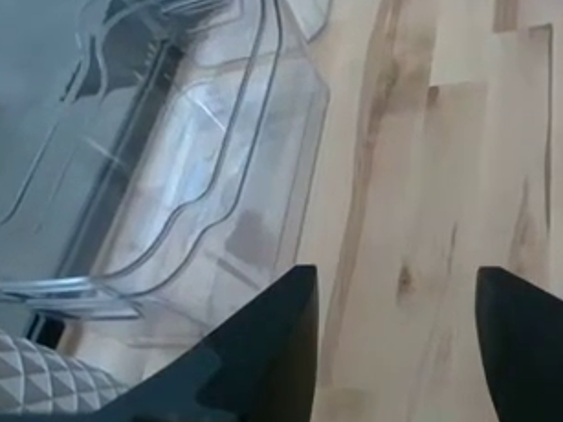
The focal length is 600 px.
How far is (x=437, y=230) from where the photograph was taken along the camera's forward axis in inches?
14.45

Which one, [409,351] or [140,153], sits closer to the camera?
[409,351]

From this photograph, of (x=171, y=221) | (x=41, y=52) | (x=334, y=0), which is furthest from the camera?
(x=41, y=52)

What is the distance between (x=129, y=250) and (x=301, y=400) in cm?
43.3

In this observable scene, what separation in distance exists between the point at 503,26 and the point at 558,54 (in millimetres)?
53

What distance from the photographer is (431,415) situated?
313 mm

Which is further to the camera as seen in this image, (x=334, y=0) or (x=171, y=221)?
(x=334, y=0)

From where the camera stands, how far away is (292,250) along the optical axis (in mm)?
417

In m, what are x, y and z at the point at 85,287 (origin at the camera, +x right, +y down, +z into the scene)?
(-0.099, 0.038, 0.316)

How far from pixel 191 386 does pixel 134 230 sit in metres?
0.46

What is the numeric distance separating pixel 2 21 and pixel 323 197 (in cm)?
345.1

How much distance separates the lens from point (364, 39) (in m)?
0.49

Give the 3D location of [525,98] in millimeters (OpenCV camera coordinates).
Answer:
(164, -76, 381)

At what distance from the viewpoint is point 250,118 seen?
14.43 inches

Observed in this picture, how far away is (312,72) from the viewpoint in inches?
18.61

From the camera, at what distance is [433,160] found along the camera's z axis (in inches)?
15.51

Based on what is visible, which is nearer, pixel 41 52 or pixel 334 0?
pixel 334 0

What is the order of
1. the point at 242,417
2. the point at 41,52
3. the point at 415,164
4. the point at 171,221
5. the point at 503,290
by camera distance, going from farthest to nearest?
the point at 41,52, the point at 415,164, the point at 171,221, the point at 503,290, the point at 242,417

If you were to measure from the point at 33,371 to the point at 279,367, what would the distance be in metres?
0.29

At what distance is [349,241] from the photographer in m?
0.40

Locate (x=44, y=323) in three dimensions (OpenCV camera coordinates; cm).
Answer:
(-17.9, 8.6, 47.8)

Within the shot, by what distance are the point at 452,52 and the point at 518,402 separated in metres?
0.39

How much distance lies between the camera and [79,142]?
1.921 feet
